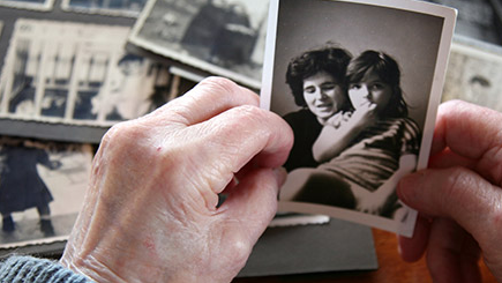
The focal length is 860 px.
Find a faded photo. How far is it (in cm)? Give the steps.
Location: (76, 75)
Opposite edges: (2, 71), (169, 82)
Size in pixels = sqrt((169 - 2)^2 + (82 - 71)^2) = 167 px
True size: about 8.5 cm
Depth = focal length * true size / size in pixels = 860 * 8.5 / 167 = 43.8 cm
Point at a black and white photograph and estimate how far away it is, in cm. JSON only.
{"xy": [353, 97], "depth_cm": 36.6}
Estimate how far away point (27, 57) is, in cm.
44.3
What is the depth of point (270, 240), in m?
0.40
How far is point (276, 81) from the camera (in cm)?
36.6
